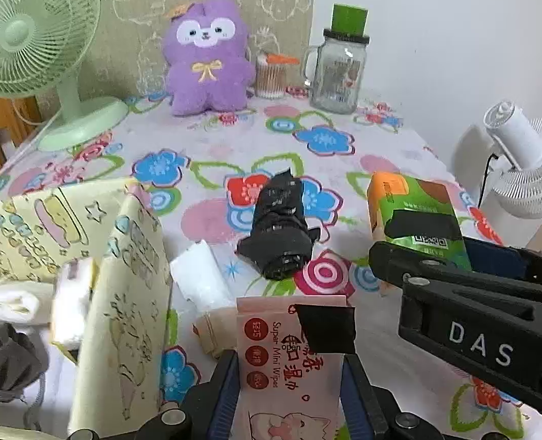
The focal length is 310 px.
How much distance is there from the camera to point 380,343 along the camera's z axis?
0.204 metres

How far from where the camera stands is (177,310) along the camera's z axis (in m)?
0.218

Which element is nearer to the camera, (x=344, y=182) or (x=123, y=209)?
(x=123, y=209)

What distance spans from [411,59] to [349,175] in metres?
0.425

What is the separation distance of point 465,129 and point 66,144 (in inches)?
34.58

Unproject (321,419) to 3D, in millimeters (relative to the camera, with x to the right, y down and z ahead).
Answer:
(20, 78, 104)

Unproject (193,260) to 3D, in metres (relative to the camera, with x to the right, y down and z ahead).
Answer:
(-0.058, 0.029, 0.230)

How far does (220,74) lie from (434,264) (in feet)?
1.417

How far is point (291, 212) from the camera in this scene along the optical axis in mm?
265

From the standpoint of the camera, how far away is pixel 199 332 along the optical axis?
0.200 m

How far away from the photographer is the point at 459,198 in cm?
35.3

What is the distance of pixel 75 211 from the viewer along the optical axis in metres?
0.174

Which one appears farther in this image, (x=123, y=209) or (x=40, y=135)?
(x=40, y=135)

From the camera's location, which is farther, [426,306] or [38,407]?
[38,407]

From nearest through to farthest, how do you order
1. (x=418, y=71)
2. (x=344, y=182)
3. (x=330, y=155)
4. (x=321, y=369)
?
(x=321, y=369)
(x=344, y=182)
(x=330, y=155)
(x=418, y=71)

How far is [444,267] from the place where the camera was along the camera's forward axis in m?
0.103

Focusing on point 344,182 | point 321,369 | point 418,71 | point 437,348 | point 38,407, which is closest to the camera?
point 437,348

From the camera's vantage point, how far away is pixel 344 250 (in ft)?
0.885

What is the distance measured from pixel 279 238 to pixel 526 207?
0.641m

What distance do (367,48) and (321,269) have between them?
52.2 cm

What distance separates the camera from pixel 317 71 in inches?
18.29

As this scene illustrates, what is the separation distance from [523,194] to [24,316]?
82.4 centimetres

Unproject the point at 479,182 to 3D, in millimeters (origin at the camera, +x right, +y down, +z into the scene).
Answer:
(640, -147, 821)
